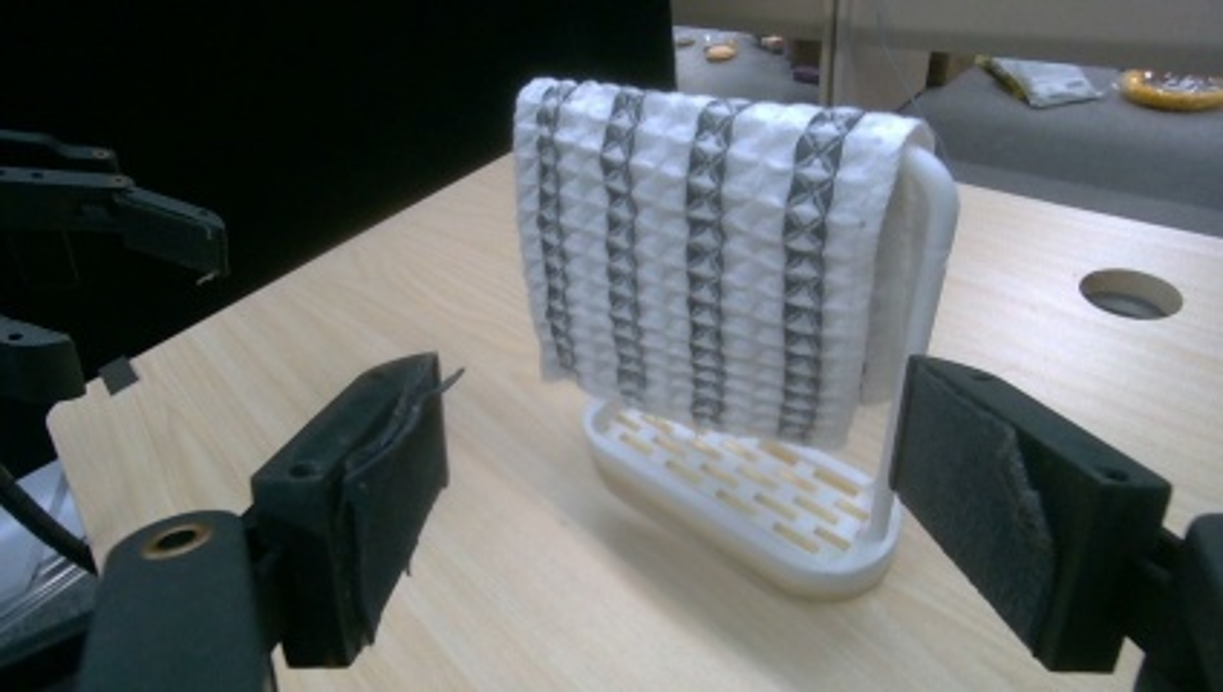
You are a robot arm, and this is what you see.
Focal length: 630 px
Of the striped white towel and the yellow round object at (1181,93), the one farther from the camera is the yellow round object.
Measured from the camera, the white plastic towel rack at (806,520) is 28.4 cm away.
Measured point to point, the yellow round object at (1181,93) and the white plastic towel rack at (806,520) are 209.0 cm apart.
